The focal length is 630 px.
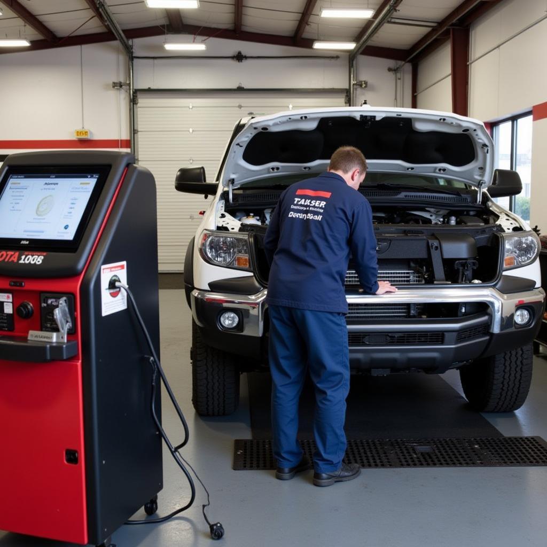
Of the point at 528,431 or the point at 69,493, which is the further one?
the point at 528,431

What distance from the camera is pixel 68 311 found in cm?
192

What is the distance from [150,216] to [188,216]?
10.6 m

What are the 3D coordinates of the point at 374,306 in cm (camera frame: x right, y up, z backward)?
(49, -16, -302)

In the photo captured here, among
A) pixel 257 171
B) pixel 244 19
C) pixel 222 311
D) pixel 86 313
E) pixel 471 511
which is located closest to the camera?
pixel 86 313

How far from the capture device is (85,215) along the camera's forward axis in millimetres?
2004

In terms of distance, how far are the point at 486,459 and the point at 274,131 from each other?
2.07 m

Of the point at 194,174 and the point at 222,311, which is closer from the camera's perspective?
the point at 222,311

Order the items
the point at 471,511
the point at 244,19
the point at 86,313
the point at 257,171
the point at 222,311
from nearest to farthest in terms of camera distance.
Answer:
1. the point at 86,313
2. the point at 471,511
3. the point at 222,311
4. the point at 257,171
5. the point at 244,19

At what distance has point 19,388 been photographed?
78.9 inches

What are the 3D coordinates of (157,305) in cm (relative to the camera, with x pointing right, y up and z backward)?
(-45, -12, -242)

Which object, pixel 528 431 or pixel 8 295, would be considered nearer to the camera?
pixel 8 295

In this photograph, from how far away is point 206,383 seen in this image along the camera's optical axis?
11.4 feet

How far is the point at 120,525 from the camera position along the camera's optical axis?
2199 mm

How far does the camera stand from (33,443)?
2.01 metres

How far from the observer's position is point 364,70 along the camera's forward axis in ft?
42.5

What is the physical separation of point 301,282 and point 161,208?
10.5m

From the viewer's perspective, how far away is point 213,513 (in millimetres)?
2506

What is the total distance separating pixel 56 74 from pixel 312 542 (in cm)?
1233

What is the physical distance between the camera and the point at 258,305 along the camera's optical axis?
2982 millimetres

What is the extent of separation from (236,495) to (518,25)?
26.7 feet

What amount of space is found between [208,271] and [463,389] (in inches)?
72.4

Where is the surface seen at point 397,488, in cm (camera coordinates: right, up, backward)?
(54, -94, -274)
